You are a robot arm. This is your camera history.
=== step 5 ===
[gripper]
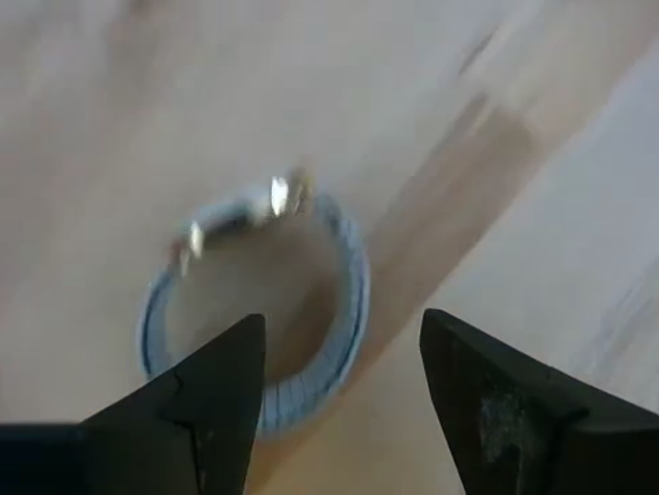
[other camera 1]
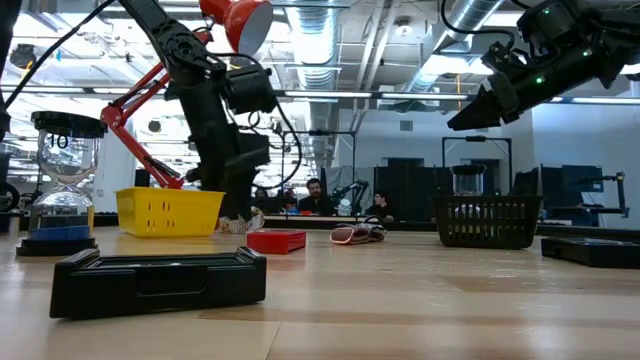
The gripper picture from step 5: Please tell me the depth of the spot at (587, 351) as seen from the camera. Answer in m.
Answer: about 0.135 m
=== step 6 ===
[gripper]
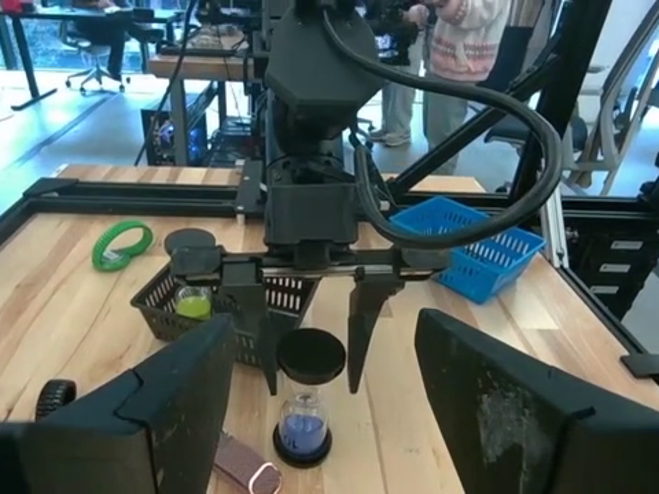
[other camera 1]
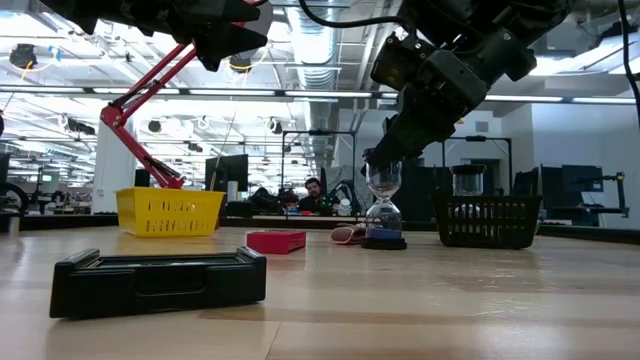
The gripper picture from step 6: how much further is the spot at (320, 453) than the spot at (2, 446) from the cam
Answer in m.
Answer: about 0.301 m
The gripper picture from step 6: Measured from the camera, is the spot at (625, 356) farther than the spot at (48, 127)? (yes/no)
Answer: no
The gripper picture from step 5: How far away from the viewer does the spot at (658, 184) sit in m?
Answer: about 0.141 m
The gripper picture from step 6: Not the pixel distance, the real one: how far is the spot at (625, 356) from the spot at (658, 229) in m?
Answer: about 0.347 m
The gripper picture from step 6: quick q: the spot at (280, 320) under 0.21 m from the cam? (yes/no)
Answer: no
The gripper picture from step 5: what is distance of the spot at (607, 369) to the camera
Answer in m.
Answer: about 0.135 m
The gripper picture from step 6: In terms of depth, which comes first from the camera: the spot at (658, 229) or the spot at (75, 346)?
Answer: the spot at (75, 346)
